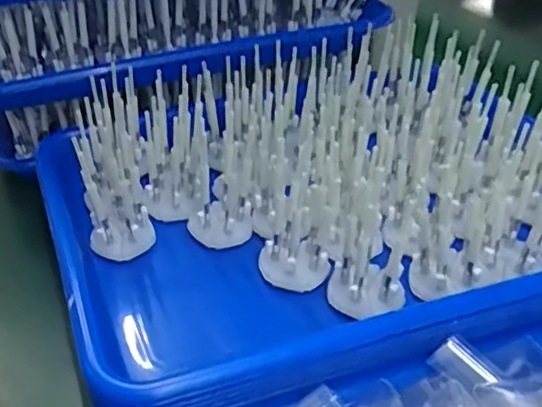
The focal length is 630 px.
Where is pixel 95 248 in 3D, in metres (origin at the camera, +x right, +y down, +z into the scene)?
(-0.107, 0.027, 0.369)

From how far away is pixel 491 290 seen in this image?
0.330 m

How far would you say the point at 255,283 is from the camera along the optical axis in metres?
0.362

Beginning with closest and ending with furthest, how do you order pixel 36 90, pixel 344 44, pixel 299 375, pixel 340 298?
pixel 299 375 → pixel 340 298 → pixel 36 90 → pixel 344 44

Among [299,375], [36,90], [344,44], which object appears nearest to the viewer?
[299,375]

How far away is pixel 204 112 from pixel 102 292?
0.153 m

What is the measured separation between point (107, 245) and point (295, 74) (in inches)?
7.11

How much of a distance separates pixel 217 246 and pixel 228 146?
86 millimetres

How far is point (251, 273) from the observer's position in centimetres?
36.9

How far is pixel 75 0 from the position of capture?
0.434m

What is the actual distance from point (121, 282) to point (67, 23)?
0.203 metres

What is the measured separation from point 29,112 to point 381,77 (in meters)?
0.261

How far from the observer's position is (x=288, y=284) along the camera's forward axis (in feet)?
1.166

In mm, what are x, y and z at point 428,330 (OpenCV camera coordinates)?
(73, 61, 314)

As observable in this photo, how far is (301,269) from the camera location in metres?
0.355

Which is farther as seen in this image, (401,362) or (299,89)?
(299,89)

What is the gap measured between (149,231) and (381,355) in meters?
0.154

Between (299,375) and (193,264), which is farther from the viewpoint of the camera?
(193,264)

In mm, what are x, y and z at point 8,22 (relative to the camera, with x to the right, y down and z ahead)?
(-185, -128, 426)

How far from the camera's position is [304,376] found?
295 millimetres

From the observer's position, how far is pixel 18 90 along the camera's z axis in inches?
16.29

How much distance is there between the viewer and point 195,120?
0.426 metres

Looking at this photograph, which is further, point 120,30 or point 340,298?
point 120,30
